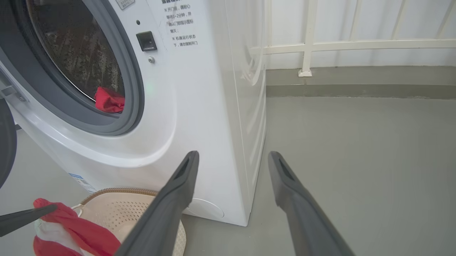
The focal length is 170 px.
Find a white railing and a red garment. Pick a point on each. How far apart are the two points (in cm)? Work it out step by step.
White railing: at (311, 46), depth ~ 81.9 cm
Red garment: at (109, 100), depth ~ 38.5 cm
Gap across the image ~ 74.4 cm
Depth gap = 81.9 - 38.5 = 43.4 cm
Distance = sqrt(gap across the image**2 + depth gap**2) = sqrt(74.4**2 + 43.4**2) = 86.1 cm
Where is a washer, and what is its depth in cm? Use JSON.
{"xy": [173, 53], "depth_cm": 18.9}
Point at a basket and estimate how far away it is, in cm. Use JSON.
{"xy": [113, 208], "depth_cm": 46.5}
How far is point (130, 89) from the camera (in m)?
0.257
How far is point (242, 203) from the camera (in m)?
0.352
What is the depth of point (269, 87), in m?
0.897
